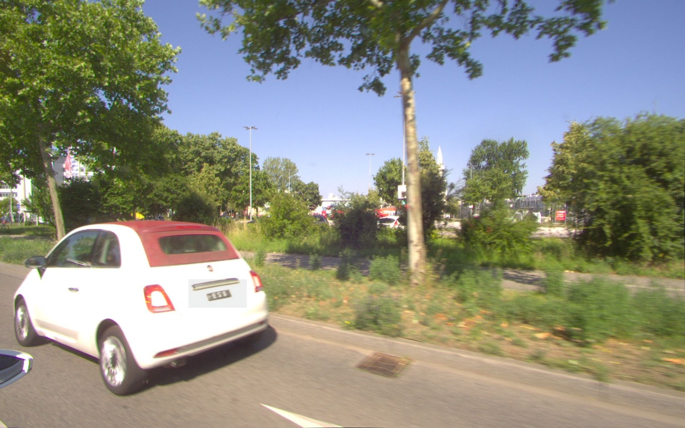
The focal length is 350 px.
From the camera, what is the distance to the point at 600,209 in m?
9.77

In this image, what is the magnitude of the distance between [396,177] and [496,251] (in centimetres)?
2498

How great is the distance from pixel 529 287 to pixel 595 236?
4348 mm

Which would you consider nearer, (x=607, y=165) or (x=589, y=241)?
(x=607, y=165)

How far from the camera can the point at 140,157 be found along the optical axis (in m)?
14.6

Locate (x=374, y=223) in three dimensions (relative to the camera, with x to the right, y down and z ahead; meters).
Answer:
(1.35, 0.12, 15.10)

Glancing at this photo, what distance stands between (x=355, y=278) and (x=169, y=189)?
62.8 metres

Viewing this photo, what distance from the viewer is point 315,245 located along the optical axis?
15.0m

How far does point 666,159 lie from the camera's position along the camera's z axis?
8.63m

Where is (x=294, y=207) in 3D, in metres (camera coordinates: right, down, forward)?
(-2.49, -0.65, 18.20)

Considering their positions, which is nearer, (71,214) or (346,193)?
(346,193)

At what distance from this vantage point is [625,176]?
9.33 meters

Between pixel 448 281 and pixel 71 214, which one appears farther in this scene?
pixel 71 214

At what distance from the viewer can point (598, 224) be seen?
964cm

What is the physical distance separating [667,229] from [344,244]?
34.5ft

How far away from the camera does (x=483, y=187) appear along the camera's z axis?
52.7m

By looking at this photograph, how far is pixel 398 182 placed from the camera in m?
36.3

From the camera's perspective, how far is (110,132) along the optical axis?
44.4ft

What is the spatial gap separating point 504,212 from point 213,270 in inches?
397

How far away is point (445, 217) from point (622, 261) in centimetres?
581

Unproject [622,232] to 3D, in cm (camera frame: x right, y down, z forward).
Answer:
(757, 30, 951)

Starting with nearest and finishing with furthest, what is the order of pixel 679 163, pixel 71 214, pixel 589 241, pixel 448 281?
pixel 448 281 → pixel 679 163 → pixel 589 241 → pixel 71 214

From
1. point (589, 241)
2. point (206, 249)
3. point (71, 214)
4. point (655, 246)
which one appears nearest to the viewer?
point (206, 249)
